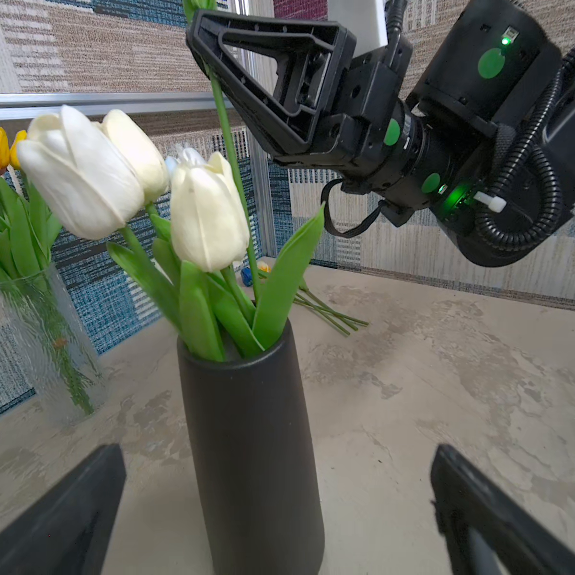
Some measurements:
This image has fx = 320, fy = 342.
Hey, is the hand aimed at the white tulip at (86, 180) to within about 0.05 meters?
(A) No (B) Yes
(A) No
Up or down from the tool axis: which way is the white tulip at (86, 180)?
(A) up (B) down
(A) up
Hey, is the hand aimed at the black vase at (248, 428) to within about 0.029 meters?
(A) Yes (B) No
(B) No
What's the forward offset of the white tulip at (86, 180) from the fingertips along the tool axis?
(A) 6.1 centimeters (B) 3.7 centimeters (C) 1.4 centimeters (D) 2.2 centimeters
(A) 6.1 centimeters
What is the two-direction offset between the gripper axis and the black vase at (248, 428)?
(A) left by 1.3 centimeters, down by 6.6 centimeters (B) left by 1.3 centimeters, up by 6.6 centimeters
(A) left by 1.3 centimeters, down by 6.6 centimeters
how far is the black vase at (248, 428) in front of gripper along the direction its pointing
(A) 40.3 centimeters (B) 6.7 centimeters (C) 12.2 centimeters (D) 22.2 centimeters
(B) 6.7 centimeters
